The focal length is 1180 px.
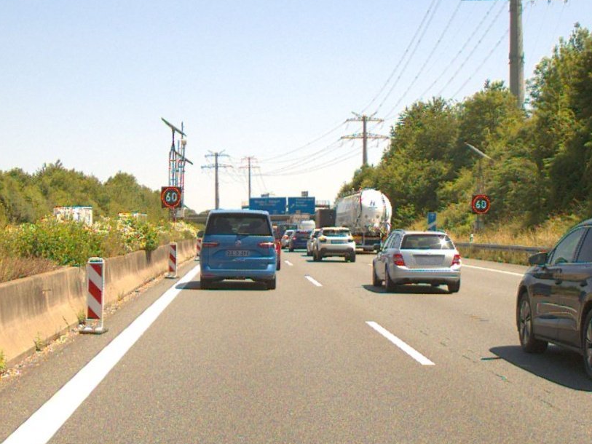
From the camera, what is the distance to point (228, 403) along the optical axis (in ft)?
32.9

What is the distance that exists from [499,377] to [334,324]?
6.26 meters

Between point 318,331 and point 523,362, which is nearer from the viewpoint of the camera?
point 523,362

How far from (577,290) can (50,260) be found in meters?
8.63

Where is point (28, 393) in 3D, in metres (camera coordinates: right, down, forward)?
(-2.43, 1.49, 10.59)

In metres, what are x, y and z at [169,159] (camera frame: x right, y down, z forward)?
(-7.04, -3.33, 64.95)

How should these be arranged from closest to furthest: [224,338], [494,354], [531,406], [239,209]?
[531,406] < [494,354] < [224,338] < [239,209]

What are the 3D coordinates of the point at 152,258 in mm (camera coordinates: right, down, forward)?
(-4297, 1044, 35105)

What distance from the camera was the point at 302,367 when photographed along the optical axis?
12850 millimetres

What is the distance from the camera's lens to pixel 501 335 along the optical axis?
55.4 ft

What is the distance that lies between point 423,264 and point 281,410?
1796 cm

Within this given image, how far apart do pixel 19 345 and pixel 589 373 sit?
20.2 ft

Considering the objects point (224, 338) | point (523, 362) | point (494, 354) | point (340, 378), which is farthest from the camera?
point (224, 338)

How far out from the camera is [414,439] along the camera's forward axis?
8.58 m

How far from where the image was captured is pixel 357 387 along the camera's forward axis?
11.2 m

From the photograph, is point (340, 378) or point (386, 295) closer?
point (340, 378)

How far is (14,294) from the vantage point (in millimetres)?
13422

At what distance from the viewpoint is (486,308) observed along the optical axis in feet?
73.7

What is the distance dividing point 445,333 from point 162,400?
760 centimetres

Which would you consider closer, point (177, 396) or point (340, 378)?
point (177, 396)

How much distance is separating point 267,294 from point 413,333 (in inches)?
383

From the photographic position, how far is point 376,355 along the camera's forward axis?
14043 millimetres

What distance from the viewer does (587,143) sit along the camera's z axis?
211ft
